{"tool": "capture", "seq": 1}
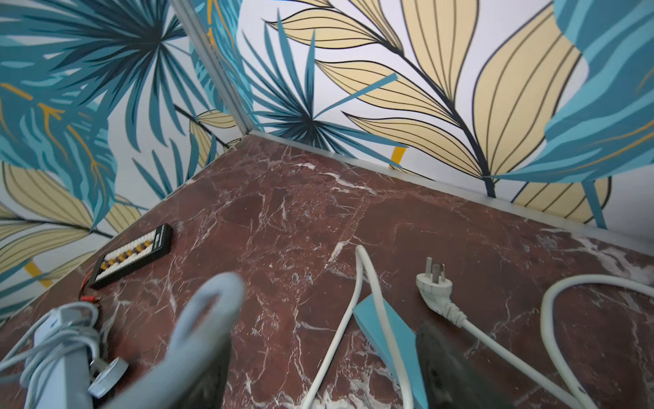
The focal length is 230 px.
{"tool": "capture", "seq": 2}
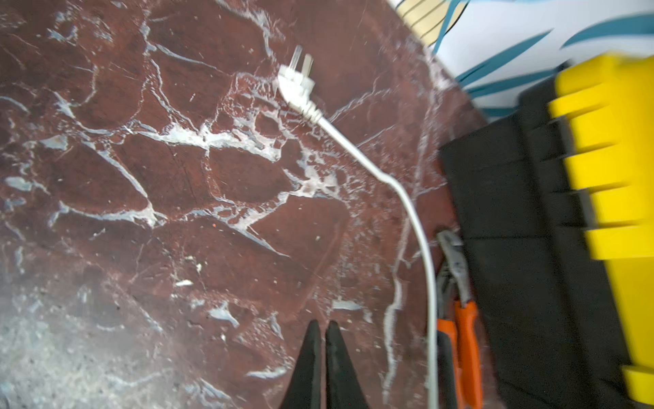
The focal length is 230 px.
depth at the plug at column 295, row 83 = 23.8 centimeters.
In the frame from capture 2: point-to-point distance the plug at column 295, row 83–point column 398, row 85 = 14.4 centimeters.
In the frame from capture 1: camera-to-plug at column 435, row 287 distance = 23.8 centimeters.
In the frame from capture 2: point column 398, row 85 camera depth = 29.9 centimeters.
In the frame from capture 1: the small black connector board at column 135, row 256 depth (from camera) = 42.7 centimeters.
